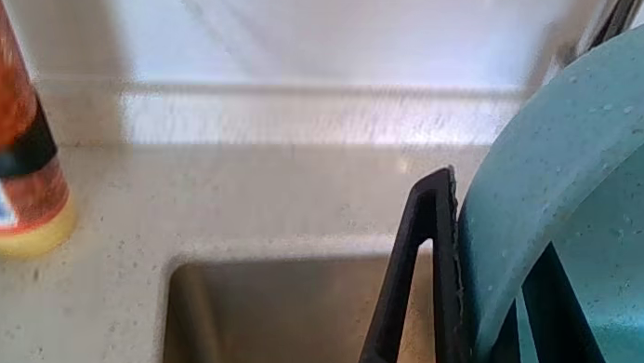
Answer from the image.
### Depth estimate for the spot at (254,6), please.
0.421 m, roughly.

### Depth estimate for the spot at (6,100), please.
0.320 m, roughly.

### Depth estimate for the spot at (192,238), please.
0.393 m, roughly.

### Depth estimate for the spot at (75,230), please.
0.395 m, roughly.

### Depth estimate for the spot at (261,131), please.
0.470 m, roughly.

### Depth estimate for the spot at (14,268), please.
0.370 m, roughly.

